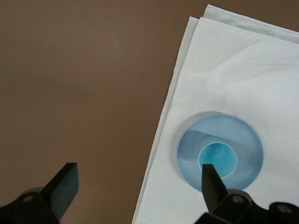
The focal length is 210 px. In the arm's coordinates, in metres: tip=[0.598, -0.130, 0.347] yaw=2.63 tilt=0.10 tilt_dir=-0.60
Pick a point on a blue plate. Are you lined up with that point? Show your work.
Blue plate: at (249, 140)
Spot straight below the gripper: (163, 110)
Offset right in the image: about 0.200 m
Offset up in the image: about -0.071 m
Image right, in the arm's axes = (cos(yaw), sin(yaw)) = (cos(2.63), sin(2.63)) = (-0.872, 0.490)
Image up, in the arm's axes = (-sin(yaw), cos(yaw)) = (-0.490, -0.872)
Move = offset right * image right + offset up * image up = 0.200 * (-0.872, 0.490) + (-0.071) * (-0.490, -0.872) = (-0.140, 0.160) m
New position = tip + move = (0.598, -0.130) + (-0.140, 0.160) = (0.458, 0.030) m
Distance to move = sqrt((-0.140)^2 + 0.160^2) = 0.213 m
Lined up (within 0.02 m)? 0.213 >= 0.02, so no
